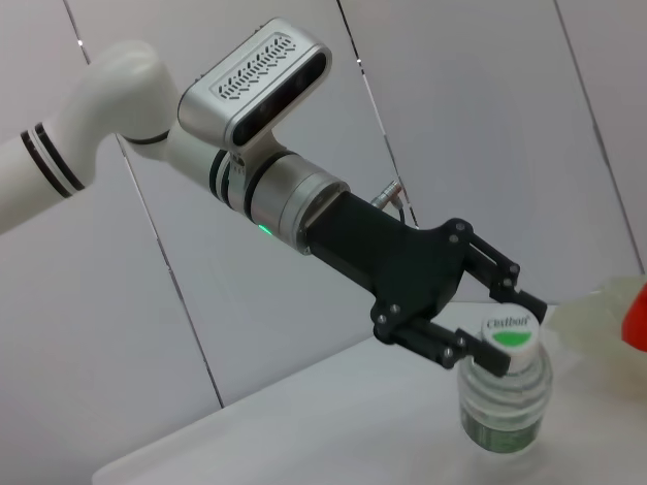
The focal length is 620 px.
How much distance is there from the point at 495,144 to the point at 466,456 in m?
0.447

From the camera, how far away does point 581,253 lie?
2.471 feet

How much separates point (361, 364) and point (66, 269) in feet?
1.362

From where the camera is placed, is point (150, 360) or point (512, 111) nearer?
point (512, 111)

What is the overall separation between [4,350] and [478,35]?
717mm

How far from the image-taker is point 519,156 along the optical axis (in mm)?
785

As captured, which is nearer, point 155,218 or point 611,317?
point 611,317

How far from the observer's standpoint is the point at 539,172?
0.767 m

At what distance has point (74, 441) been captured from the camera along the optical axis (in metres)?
0.836

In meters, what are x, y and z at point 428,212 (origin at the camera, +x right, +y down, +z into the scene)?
(0.169, -0.049, 0.999)

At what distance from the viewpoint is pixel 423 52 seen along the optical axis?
875 mm

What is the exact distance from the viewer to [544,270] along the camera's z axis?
818 mm

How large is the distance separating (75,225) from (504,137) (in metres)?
0.575

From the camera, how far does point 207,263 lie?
35.84 inches

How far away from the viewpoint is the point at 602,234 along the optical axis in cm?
71.7

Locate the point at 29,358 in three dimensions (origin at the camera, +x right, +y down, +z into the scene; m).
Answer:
(-0.381, 0.150, 0.822)

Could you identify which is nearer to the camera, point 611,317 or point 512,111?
point 611,317
